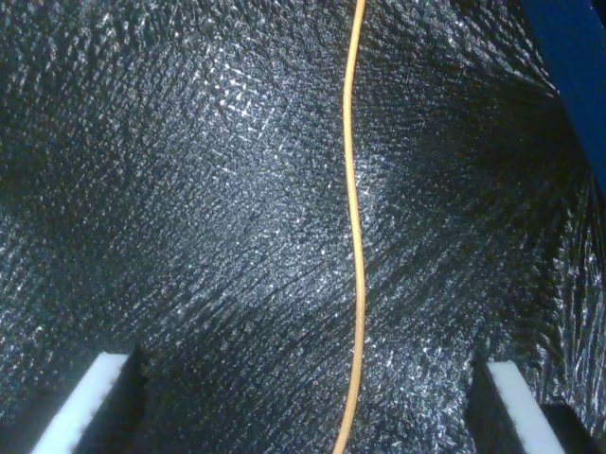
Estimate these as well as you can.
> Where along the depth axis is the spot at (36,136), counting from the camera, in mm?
It's roughly 419mm from the lens.
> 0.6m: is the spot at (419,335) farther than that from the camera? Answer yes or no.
no
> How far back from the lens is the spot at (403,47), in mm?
It's 439mm away.
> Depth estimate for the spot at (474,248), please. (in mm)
I'd say 406mm.
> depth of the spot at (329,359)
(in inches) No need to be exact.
Around 15in.
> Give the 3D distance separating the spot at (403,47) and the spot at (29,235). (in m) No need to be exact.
Around 0.30m.
